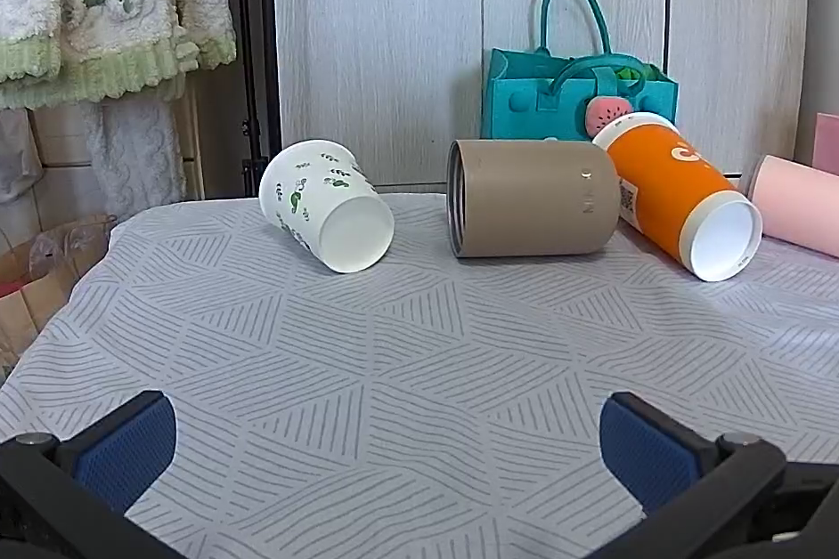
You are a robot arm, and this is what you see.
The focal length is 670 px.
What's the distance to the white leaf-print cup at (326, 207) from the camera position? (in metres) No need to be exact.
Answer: I'd estimate 0.39 m.
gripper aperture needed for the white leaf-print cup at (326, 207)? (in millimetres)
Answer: About 59 mm.
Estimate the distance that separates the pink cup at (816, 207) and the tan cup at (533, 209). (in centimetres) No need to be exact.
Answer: They're about 23 cm apart.
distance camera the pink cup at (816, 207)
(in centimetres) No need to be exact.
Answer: I'd say 42 cm.
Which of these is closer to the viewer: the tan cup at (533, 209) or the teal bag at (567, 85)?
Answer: The tan cup is closest.
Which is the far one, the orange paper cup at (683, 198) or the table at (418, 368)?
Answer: That's the orange paper cup.
